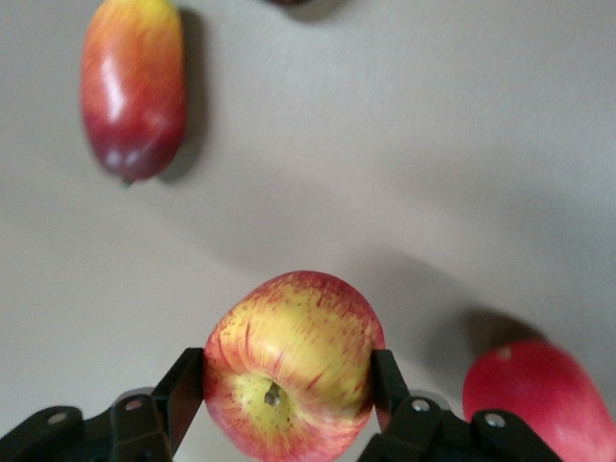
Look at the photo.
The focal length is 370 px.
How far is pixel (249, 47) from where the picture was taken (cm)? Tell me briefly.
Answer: 24.6 cm, roughly.
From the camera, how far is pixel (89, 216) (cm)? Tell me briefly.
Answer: Close to 33.1 cm.
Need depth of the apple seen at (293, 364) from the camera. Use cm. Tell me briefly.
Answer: The depth is 12.7 cm.
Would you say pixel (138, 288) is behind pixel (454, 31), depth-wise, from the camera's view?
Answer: yes
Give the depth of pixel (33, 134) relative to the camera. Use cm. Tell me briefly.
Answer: Estimated at 32.3 cm.
